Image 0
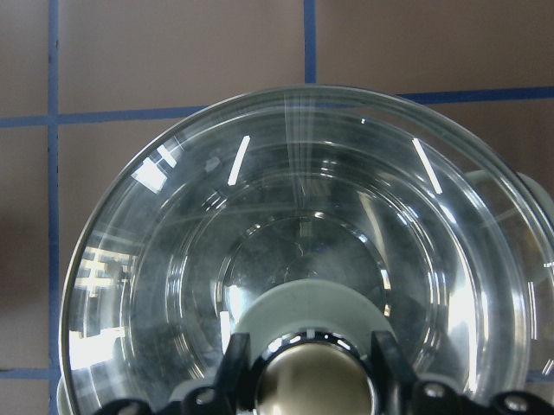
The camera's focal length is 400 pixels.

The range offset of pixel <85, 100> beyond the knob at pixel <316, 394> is 24.4 cm.
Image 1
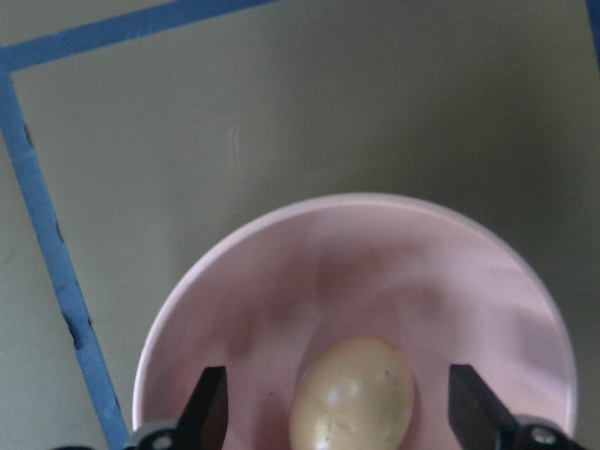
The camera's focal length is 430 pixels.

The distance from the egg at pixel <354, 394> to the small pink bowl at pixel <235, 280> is 5.7 cm.
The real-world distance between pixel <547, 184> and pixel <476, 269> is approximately 6.9 cm.
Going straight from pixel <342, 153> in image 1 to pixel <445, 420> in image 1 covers 11.3 cm.
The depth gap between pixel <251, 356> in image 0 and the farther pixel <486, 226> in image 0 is 5.7 cm.
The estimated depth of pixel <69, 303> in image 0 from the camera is 19.7 cm.
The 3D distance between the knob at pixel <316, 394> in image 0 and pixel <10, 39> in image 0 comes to 43.7 cm.
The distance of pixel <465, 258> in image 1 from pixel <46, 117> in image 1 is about 16.5 cm.
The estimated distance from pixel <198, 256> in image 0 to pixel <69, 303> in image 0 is 7.2 cm.
